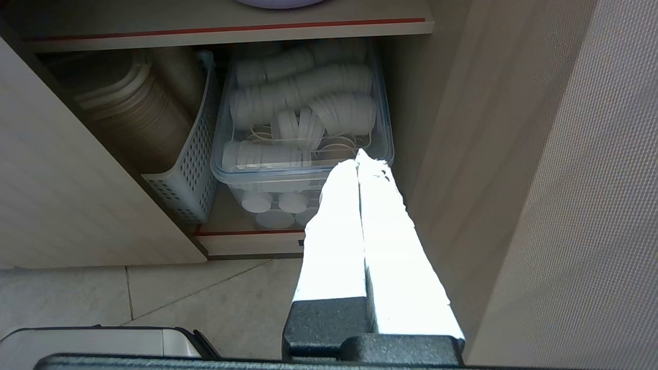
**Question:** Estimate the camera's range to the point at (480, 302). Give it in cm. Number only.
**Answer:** 31.4

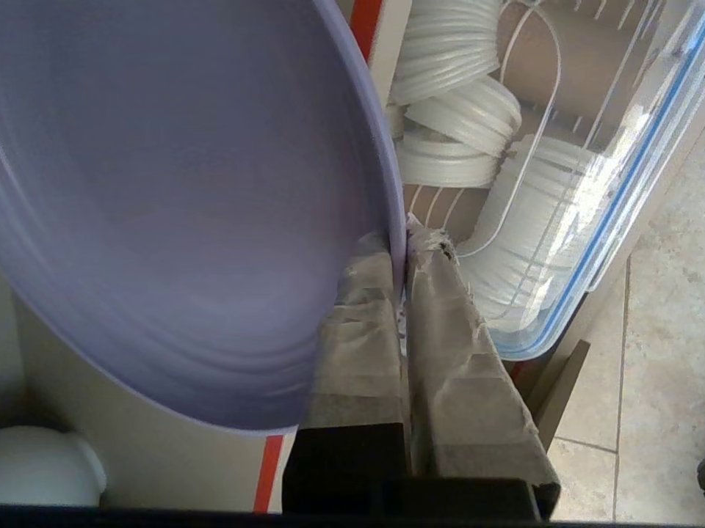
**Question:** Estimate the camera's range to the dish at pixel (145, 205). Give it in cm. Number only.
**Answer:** 21.7

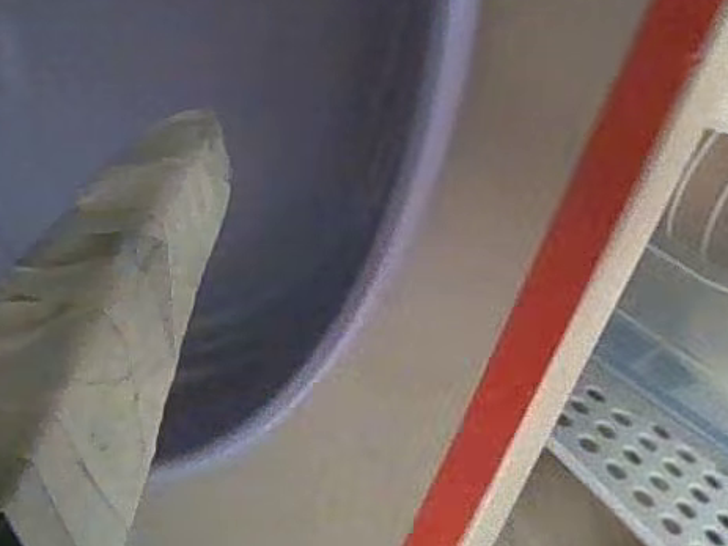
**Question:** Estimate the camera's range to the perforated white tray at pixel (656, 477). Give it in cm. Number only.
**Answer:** 46.0

